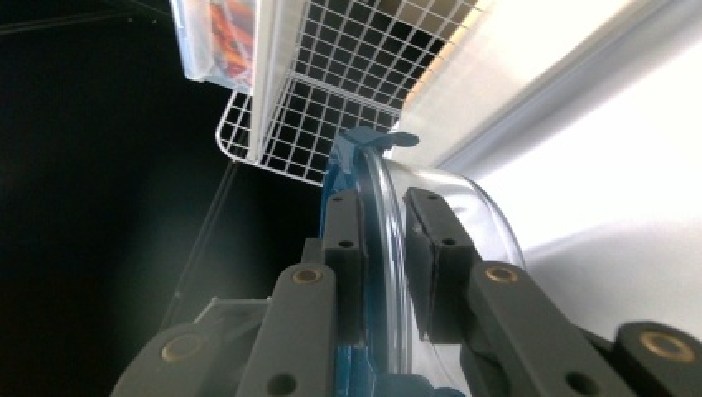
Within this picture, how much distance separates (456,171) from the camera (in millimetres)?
337

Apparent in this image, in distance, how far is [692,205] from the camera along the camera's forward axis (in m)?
0.135

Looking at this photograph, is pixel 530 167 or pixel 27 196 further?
pixel 27 196

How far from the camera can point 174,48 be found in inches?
58.89

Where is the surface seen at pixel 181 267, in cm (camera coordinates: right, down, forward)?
(-59.8, 24.5, 126.7)

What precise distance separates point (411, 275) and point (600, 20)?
19.9cm

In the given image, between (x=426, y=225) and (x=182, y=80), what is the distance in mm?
1644

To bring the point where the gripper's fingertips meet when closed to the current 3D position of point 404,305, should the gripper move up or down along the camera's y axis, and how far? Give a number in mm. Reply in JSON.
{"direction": "down", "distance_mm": 20}

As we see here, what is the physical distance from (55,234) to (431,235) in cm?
146.1

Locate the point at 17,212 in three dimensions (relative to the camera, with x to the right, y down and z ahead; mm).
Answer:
(-1065, 47, 1142)

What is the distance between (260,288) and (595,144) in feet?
4.245

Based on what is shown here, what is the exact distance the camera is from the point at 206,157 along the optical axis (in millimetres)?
1436

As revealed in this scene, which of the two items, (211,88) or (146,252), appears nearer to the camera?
(146,252)

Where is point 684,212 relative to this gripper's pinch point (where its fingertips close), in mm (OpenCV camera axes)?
(119, -1, 24)

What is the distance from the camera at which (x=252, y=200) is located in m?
1.446

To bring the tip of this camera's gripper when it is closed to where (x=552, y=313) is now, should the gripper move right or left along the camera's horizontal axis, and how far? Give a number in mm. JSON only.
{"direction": "right", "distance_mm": 25}

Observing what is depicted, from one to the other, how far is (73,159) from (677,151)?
1.572 m

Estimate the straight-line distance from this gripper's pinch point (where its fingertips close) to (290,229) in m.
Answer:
1.376

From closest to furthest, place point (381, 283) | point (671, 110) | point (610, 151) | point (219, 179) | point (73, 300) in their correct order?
point (381, 283) < point (671, 110) < point (610, 151) < point (73, 300) < point (219, 179)

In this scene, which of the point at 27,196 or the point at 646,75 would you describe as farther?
the point at 27,196

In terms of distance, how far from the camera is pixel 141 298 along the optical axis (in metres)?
1.188

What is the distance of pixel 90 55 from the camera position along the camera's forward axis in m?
1.362

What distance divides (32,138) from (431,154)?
145.6cm

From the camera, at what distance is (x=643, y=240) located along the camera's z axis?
0.148m

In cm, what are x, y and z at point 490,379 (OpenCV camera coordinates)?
(2.6, 3.4, 6.6)

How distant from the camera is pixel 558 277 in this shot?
184mm

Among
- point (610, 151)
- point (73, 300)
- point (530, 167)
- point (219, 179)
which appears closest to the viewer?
point (610, 151)
